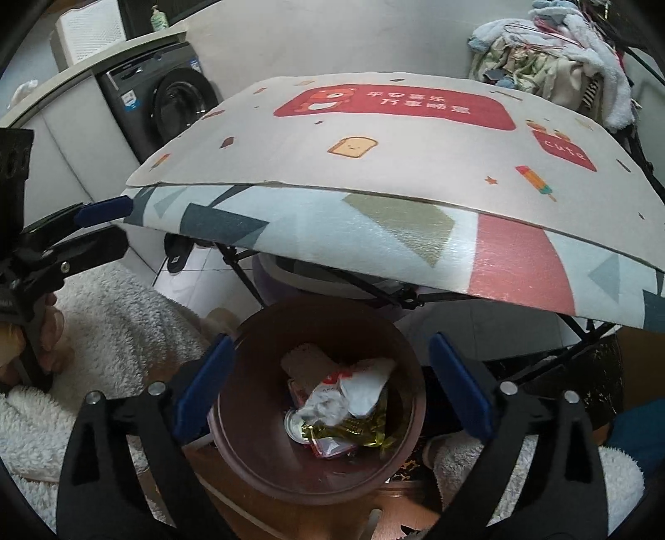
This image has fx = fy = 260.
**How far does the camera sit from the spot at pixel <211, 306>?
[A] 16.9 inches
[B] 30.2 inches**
B

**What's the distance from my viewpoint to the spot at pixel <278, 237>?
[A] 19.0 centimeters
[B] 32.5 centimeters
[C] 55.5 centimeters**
A

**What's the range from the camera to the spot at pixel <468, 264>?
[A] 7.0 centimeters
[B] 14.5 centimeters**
B

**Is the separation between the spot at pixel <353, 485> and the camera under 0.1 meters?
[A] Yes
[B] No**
B

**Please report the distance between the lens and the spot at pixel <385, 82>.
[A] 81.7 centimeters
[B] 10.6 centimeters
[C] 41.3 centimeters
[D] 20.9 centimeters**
C

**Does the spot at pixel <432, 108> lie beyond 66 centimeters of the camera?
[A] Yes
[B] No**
B

